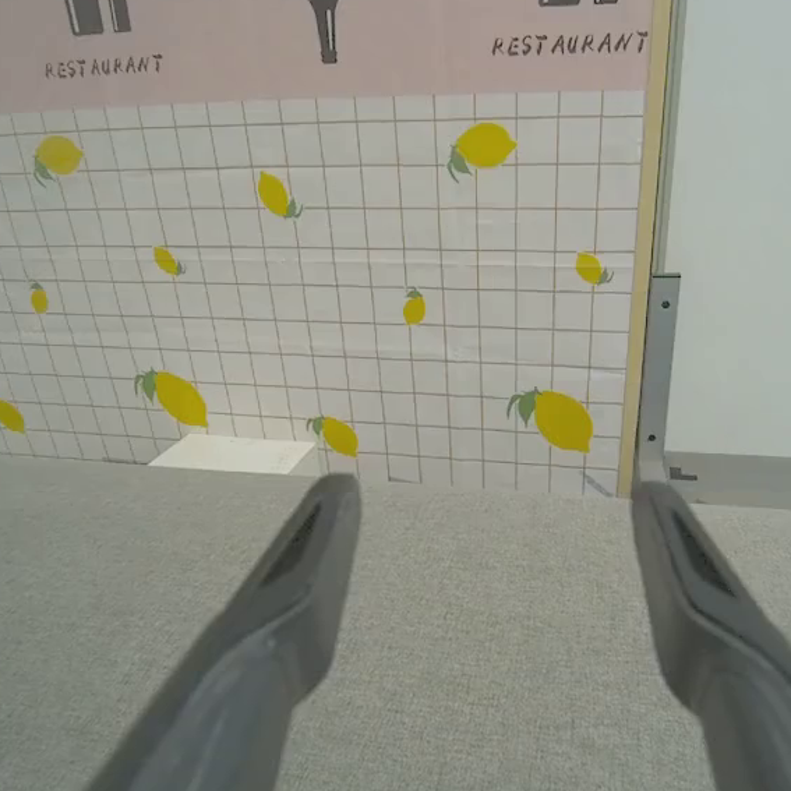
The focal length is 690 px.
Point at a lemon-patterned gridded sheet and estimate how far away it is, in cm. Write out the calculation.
Location: (324, 271)
Edge pixels: (221, 102), (221, 433)
Size in the image = 433 − 102 = 331 px
Real size ≈ 47.4 cm
Depth = focal length × real size / size in the image = 690 × 47.4 / 331 = 98.8 cm
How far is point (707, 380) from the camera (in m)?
1.04
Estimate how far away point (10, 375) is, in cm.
112.5
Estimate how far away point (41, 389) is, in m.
1.12
